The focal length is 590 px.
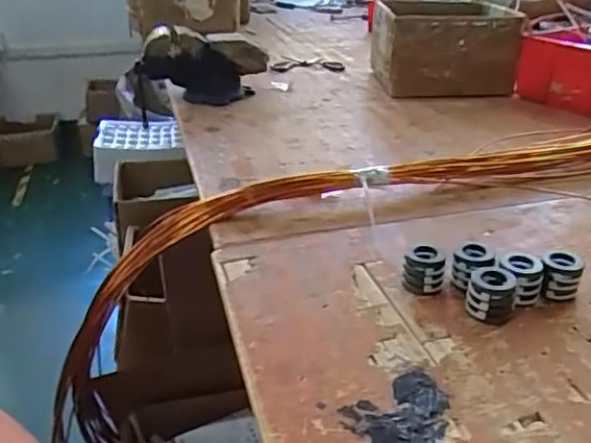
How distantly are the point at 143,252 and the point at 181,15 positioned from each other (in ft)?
5.000

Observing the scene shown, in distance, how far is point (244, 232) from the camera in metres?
0.809

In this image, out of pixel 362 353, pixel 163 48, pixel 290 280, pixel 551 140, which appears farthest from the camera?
pixel 163 48

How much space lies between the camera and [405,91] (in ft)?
4.947

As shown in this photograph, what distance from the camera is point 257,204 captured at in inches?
33.08

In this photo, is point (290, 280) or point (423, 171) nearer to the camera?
point (290, 280)

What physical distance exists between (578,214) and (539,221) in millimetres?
63

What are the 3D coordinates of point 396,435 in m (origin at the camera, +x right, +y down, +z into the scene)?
(0.082, 0.175, 0.472)

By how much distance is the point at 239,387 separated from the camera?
110.3cm

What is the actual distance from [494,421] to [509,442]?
0.91 inches

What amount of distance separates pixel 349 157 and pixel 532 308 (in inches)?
20.14

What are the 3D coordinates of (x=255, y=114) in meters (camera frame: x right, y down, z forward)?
(-0.088, -0.234, 1.300)

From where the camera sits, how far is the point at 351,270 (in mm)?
703

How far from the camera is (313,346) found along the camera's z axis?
57.0 cm

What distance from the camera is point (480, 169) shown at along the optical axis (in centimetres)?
92.3

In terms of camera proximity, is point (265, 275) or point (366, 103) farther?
point (366, 103)

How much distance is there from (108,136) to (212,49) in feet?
3.176

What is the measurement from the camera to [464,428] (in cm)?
47.4

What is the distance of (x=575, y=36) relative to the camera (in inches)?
56.62

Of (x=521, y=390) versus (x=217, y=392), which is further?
(x=217, y=392)

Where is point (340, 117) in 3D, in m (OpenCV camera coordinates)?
(0.100, -0.228, 1.286)

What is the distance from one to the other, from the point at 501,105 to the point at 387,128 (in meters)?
0.372

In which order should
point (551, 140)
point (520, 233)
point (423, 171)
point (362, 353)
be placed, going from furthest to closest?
point (551, 140) → point (423, 171) → point (520, 233) → point (362, 353)
